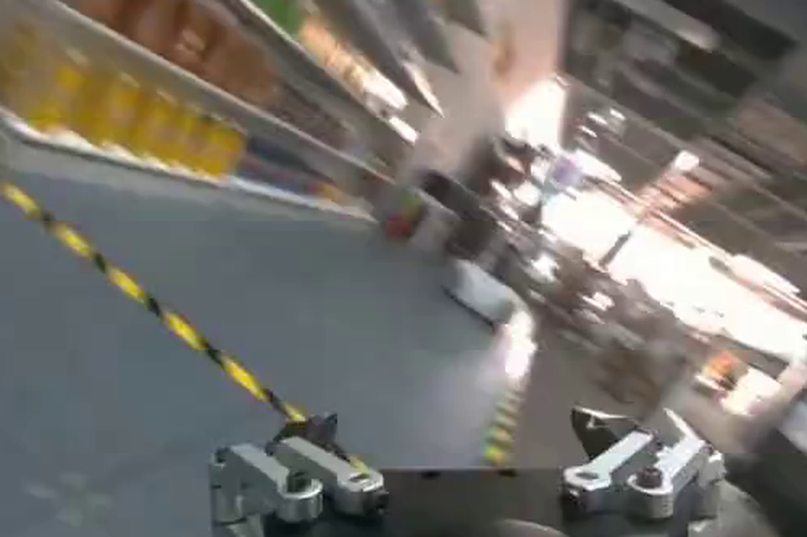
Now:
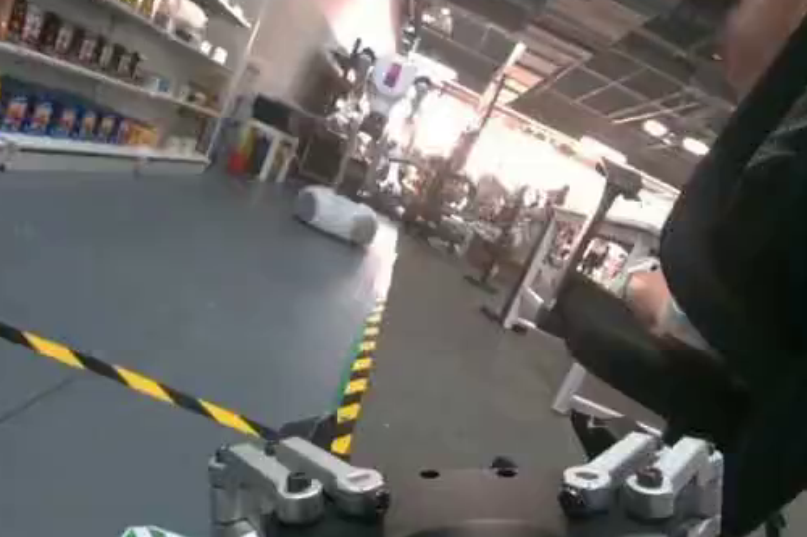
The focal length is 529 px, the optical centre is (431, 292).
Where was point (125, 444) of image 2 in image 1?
hidden
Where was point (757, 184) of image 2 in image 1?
out of view
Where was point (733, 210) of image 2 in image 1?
out of view
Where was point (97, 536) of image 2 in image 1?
out of view
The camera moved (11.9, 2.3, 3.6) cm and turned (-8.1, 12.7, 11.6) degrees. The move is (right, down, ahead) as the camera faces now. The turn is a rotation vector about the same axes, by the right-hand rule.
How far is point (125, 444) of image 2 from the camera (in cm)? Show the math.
Same point in image 1: hidden, so can't triangulate
Depth by eye ~ 78.4 cm
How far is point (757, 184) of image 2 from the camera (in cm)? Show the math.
Same point in image 1: out of view, so can't triangulate
Depth by eye ~ 53.0 cm
